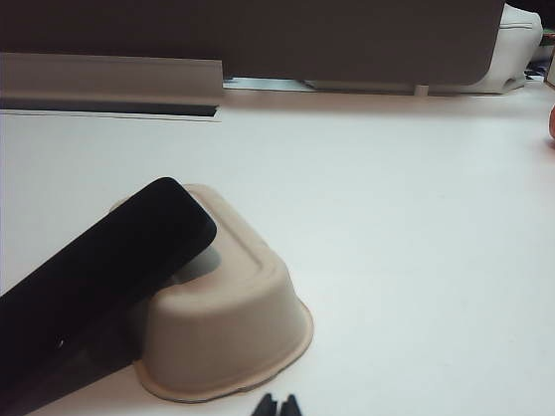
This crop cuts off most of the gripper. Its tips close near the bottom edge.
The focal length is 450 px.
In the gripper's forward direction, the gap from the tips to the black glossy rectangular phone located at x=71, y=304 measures 12cm.
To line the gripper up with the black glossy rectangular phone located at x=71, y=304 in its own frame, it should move 13cm left and 7cm down.
